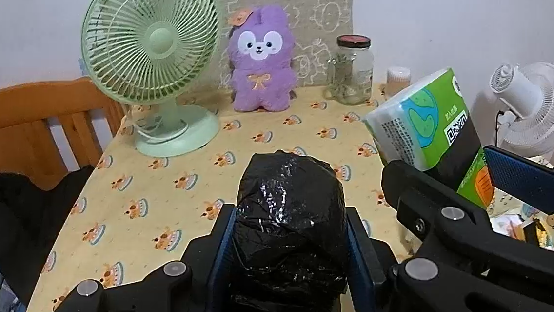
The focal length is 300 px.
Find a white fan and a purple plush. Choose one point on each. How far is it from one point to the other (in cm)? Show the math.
White fan: at (539, 96), depth ≈ 60.6 cm
Purple plush: at (262, 43), depth ≈ 58.5 cm
Offset in the image plane ≈ 74.8 cm
Depth offset = 60.6 - 58.5 = 2.1 cm
Straight-line distance = √(offset in the image plane² + depth offset²) = √(74.8² + 2.1²) = 74.8 cm
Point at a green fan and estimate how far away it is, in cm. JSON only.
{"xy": [151, 23], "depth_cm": 35.5}
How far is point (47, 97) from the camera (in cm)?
60.7
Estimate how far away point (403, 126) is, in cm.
10.5
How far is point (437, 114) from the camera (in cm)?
10.9
